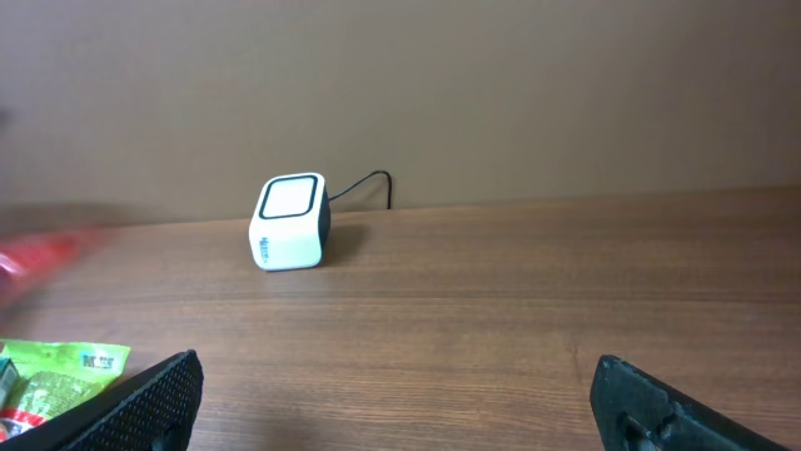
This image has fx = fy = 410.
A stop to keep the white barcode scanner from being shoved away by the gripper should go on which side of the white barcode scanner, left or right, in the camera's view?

left

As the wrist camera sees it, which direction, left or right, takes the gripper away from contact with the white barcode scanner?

right

